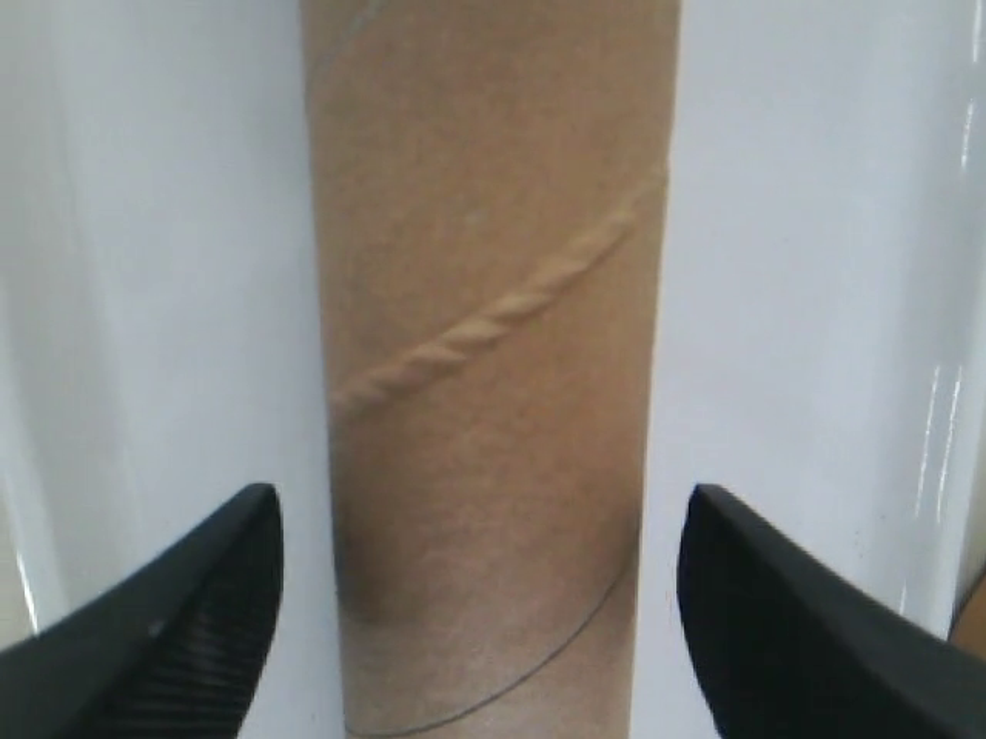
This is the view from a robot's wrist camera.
Q: Point to an empty cardboard tube, then give the depth in inches.
A: <486, 233>, 3.3 in
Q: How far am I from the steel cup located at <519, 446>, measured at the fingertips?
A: I don't see a steel cup.
